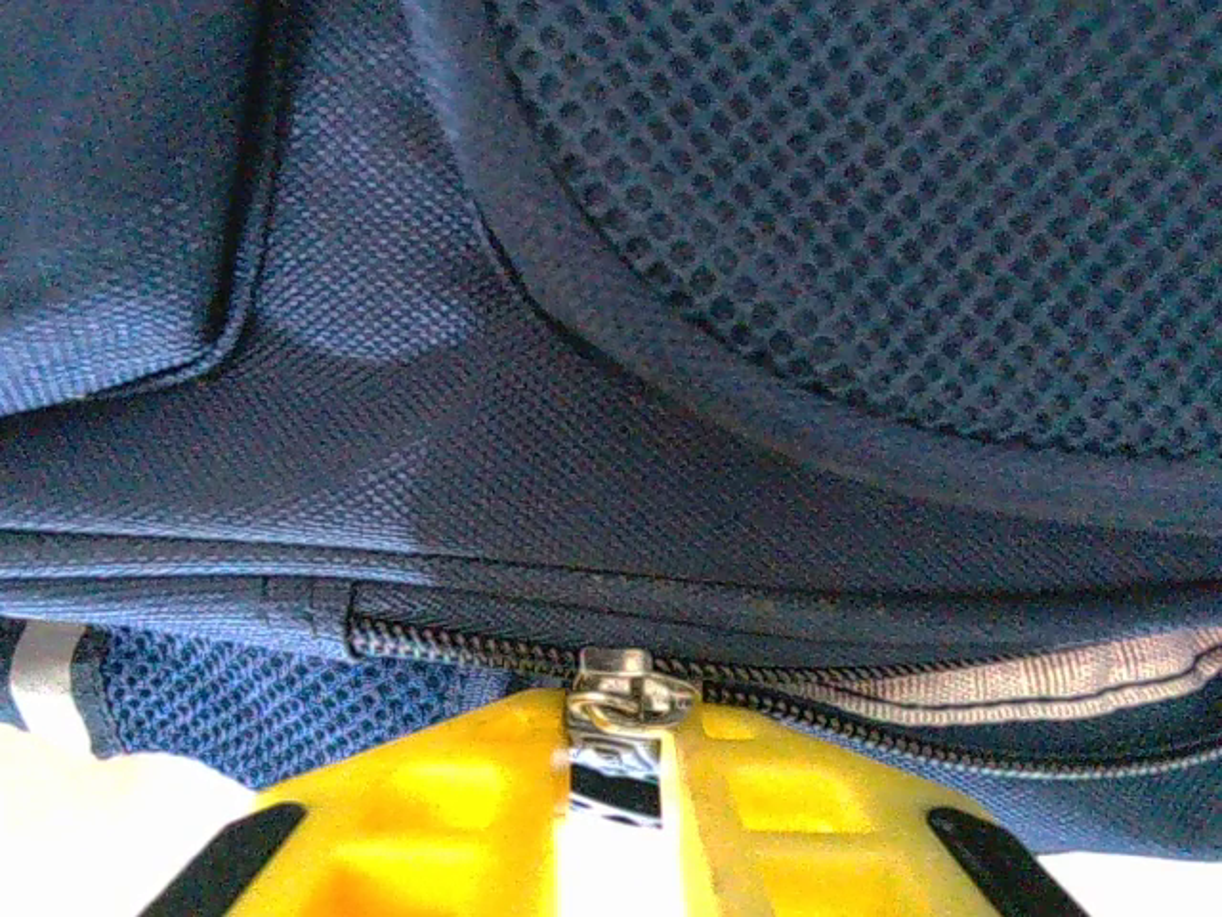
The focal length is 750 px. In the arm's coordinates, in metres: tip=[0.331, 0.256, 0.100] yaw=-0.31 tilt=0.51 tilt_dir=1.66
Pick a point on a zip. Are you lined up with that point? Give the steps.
Zip: at (736, 686)
Going straight down, the gripper lands at: (618, 726)
Error right in the image: about 0.014 m
Error up in the image: about 0.006 m
Image right, in the arm's axes = (cos(yaw), sin(yaw)) = (cos(-0.31), sin(-0.31)) = (0.952, -0.305)
Image up, in the arm's axes = (-sin(yaw), cos(yaw)) = (0.305, 0.952)
Move = error right * image right + error up * image up = 0.014 * (0.952, -0.305) + 0.006 * (0.305, 0.952) = (0.015, 0.001) m
Goal = tip + move = (0.331, 0.256) + (0.015, 0.001) = (0.346, 0.257) m
Length of the move = sqrt(0.015^2 + 0.001^2) = 0.015 m
Lined up (within 0.02 m)? 0.015 < 0.02, so yes
